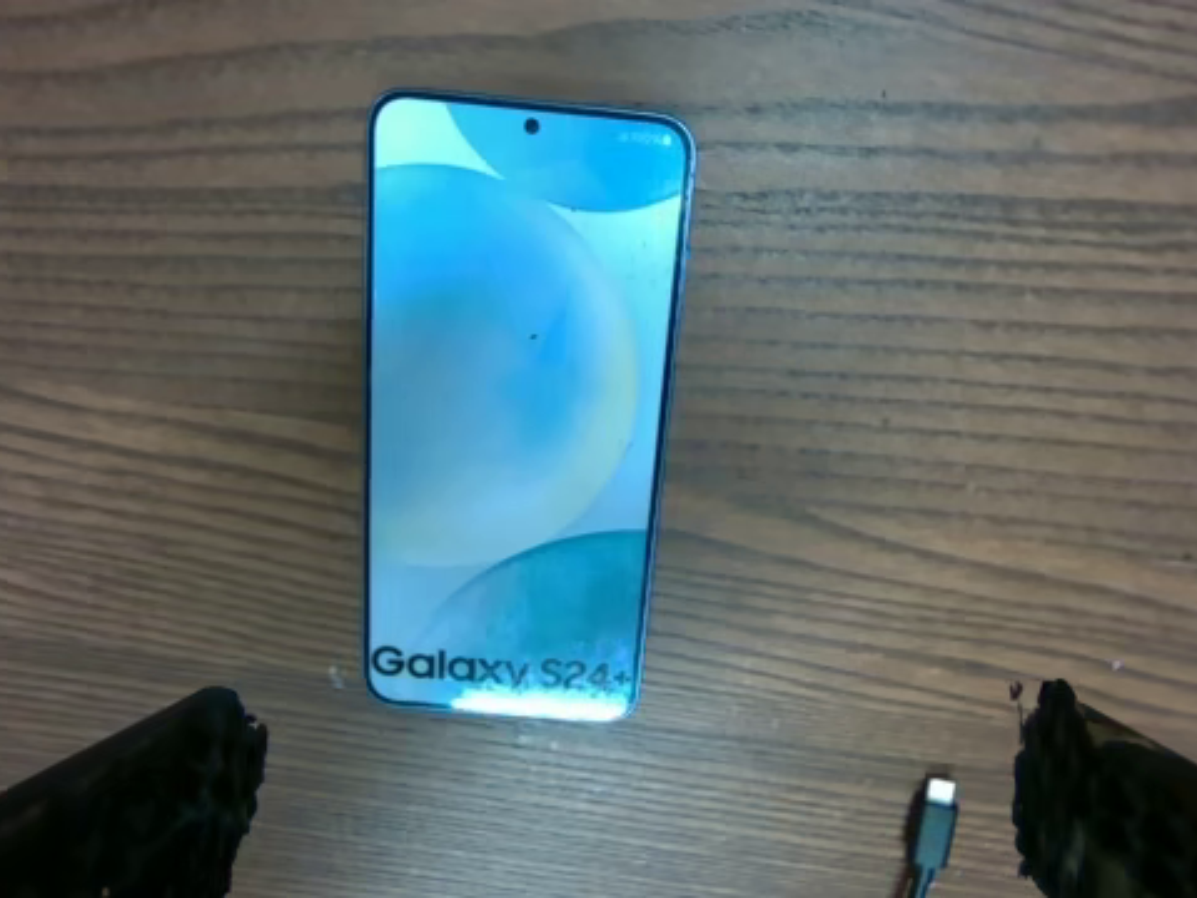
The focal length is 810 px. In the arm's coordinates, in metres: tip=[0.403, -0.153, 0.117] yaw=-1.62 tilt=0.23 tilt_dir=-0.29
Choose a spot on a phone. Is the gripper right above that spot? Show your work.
Phone: pixel (527, 190)
Spot straight below the gripper: (620, 478)
Error right in the picture ≈ -0.020 m
Error up in the picture ≈ 0.069 m
Picture right, in the arm's axes = (cos(yaw), sin(yaw)) = (cos(-1.62), sin(-1.62)) = (-0.049, -0.999)
Picture up, in the arm's axes = (-sin(yaw), cos(yaw)) = (0.999, -0.049)
Move = error right · picture right + error up · picture up = -0.020 · (-0.049, -0.999) + 0.069 · (0.999, -0.049) = (0.070, 0.017) m
Goal = tip + move = (0.403, -0.153) + (0.070, 0.017) = (0.473, -0.136) m
Length of the move = √(0.070² + 0.017²) = 0.072 m
Lined up (within 0.02 m)? 0.072 ≥ 0.02, so no
